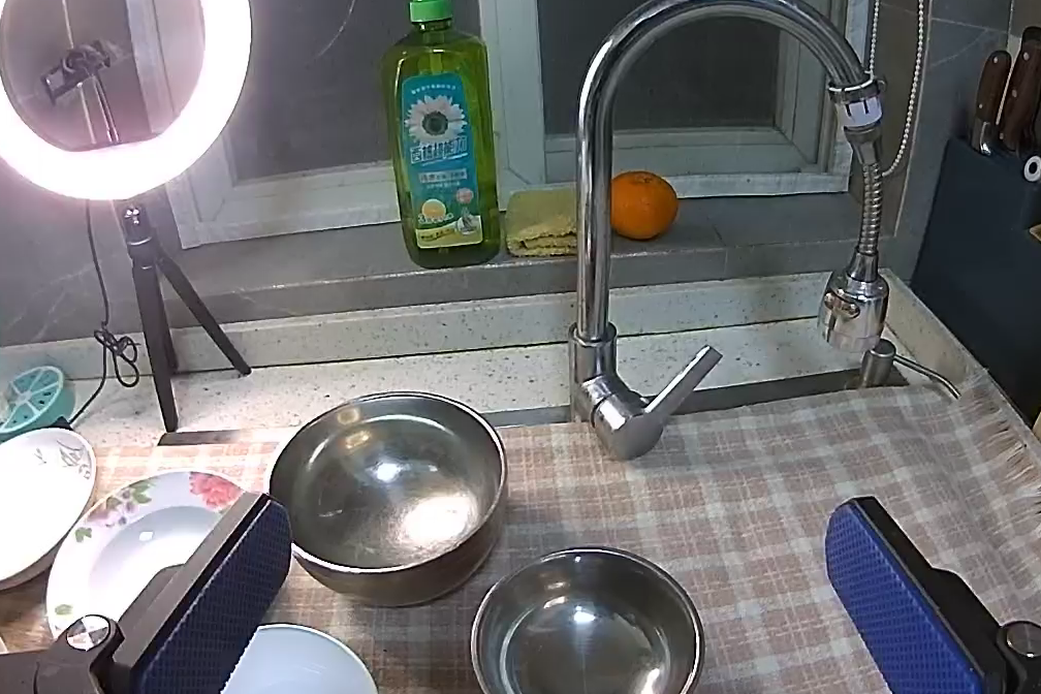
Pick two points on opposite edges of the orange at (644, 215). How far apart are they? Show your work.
Actual span ~ 6.5 cm
Edge pixels: (644, 171), (644, 240)
Span in the image = 240 - 171 = 69 px
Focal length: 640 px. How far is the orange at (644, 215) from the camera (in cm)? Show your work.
Depth = focal length * actual span / span in the image = 640 * 6.5 / 69 = 60.3 cm
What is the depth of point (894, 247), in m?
0.624
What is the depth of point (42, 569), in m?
0.324
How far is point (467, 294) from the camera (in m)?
0.603
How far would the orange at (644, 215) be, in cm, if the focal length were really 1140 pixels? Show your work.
Depth = focal length * actual span / span in the image = 1140 * 6.5 / 69 = 107.4 cm
